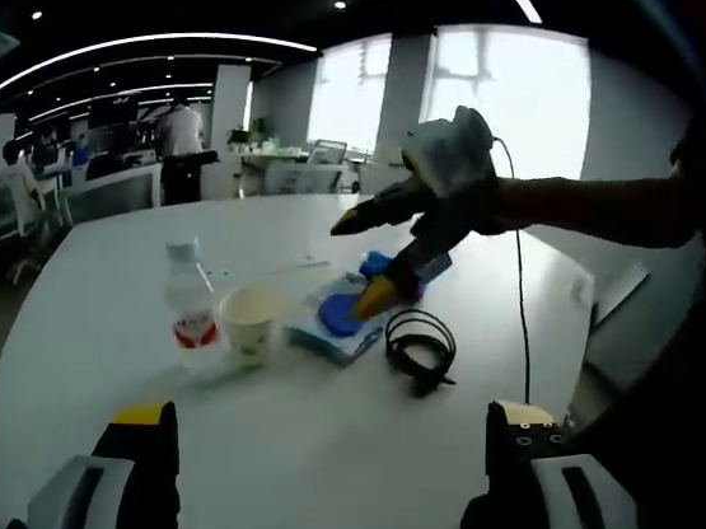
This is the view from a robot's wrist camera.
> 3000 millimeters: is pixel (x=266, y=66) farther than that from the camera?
Yep.
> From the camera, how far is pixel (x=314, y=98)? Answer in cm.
Somewhere near 415.2 centimeters.
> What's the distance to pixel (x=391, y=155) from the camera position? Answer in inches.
The depth is 124.7 inches.
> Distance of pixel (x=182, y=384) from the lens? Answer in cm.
Estimated at 26.4 centimeters.
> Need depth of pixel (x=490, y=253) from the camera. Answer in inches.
Pixel (x=490, y=253) sits about 32.3 inches away.
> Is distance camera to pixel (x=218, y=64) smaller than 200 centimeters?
Nope.
